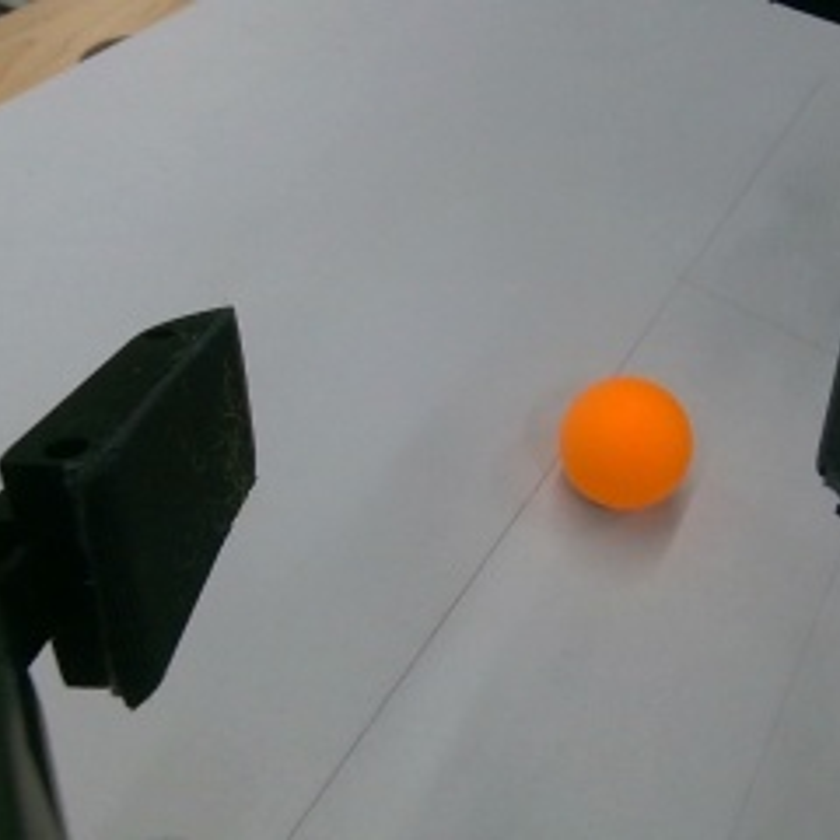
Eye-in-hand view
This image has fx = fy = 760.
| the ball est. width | 4.0cm |
